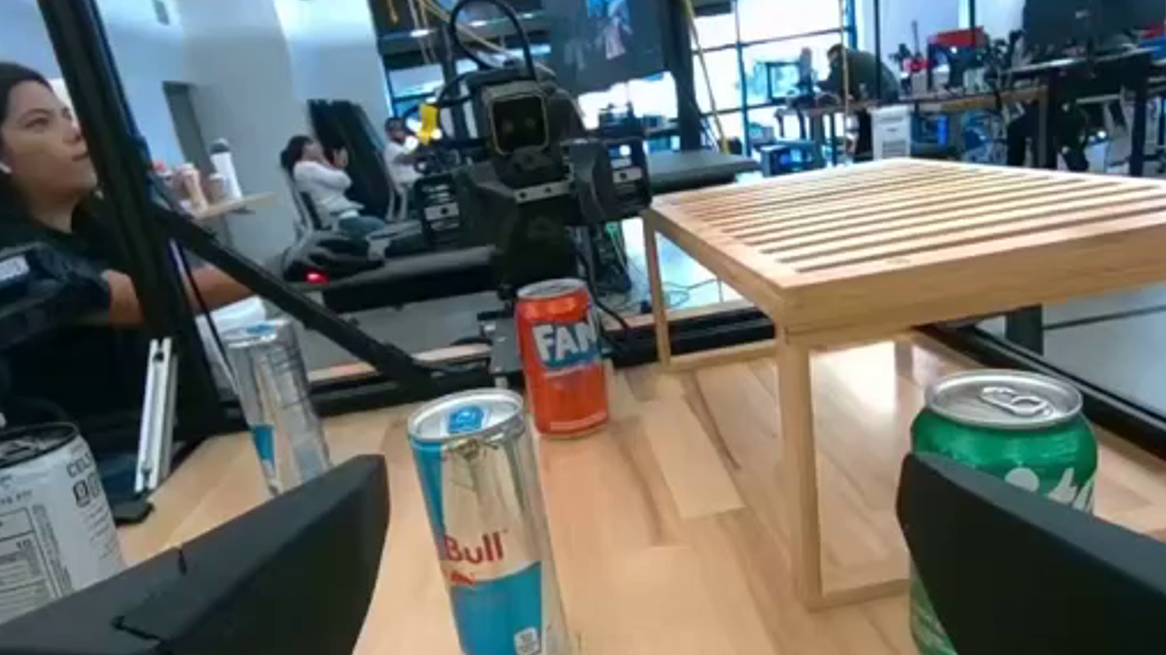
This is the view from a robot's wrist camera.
Q1. In image pixel coordinates, with x growing rightward, does the silver can at <273, 386> have a larger x value than the red can at <554, 317>?
A1. no

Q2. Moving the silver can at <273, 386> and the green can at <998, 420> only sideways so that one eclipses the other as seen from the camera, which does the eclipsing, the silver can at <273, 386> or the green can at <998, 420>?
A2. the green can

Q3. If the green can at <998, 420> were perfectly sharp in this shot, would any blur on the silver can at <273, 386> come from it being behind the focus or in front of the focus?
A3. behind the focus

Q4. In the camera's view, which way would the red can at <554, 317> need to slide to line up with the silver can at <273, 386>: left or right?
A4. left

